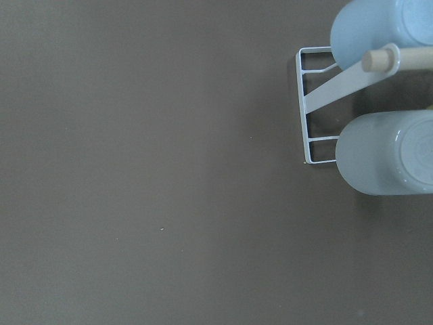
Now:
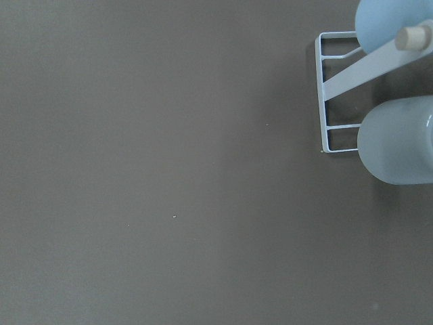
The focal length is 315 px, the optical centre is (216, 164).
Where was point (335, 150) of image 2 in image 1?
[317, 161]
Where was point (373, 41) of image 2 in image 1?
[347, 58]
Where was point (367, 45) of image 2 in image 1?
[341, 61]
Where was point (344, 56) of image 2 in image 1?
[323, 70]
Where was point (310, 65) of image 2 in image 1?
[292, 79]
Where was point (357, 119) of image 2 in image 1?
[337, 131]
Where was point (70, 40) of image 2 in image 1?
[58, 58]
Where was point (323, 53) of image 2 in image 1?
[303, 68]
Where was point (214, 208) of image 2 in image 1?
[201, 219]
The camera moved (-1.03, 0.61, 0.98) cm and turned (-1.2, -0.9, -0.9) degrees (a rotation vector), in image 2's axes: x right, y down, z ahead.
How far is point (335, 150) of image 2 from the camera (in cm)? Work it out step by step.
Same point in image 1: (317, 161)
Lens distortion: small
Without the rotation = (317, 161) rotated by (1.2, 0.9, 0.9) degrees = (323, 156)
Shift in x = 323 - 335 = -12 px
Pixels from centre = 323 - 216 = 107 px
Depth = (focal length * move right - pixels from centre * move ahead) / shift = (315 * (-1.03) - 107 * 0.98) / (-12) = (-324.45 - 104.86) / (-12) = -429.31 / (-12) = 35.8 cm
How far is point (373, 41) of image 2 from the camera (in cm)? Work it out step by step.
Same point in image 1: (347, 58)
Lens distortion: small
Without the rotation = (347, 58) rotated by (1.2, 0.9, 0.9) degrees = (356, 52)
Shift in x = 356 - 373 = -17 px
Pixels from centre = 356 - 216 = 140 px
Depth = (focal length * move right - pixels from centre * move ahead) / shift = (315 * (-1.03) - 140 * 0.98) / (-17) = (-324.45 - 137.2) / (-17) = -461.65 / (-17) = 27.2 cm
